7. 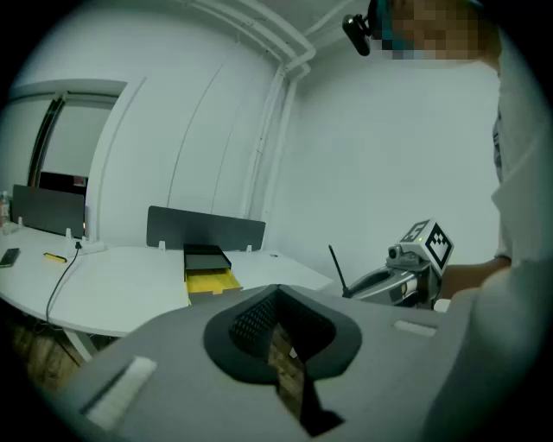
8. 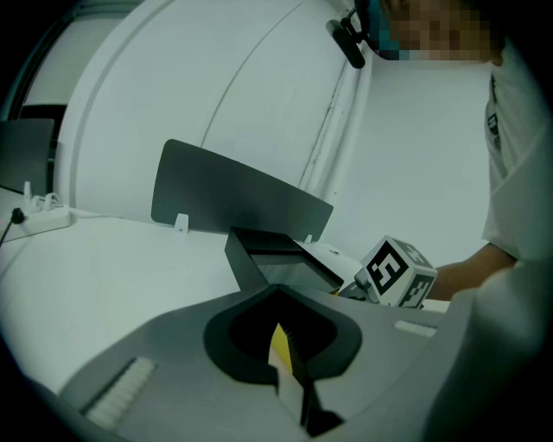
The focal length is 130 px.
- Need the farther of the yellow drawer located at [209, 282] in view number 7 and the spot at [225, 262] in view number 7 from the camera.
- The spot at [225, 262] in view number 7.
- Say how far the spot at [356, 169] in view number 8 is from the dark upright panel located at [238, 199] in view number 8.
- 805 millimeters.
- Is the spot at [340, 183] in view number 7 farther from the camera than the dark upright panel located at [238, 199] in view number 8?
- Yes.
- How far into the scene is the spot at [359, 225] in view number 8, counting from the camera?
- 756 millimeters.
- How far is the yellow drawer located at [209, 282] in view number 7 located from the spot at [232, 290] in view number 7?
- 143 millimeters.
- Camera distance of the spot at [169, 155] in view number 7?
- 646 millimeters.
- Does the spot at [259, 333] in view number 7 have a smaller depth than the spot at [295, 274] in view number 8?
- Yes.
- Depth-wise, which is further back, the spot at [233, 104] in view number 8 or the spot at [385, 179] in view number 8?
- The spot at [385, 179] in view number 8.
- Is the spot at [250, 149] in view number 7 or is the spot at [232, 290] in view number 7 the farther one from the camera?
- The spot at [250, 149] in view number 7.
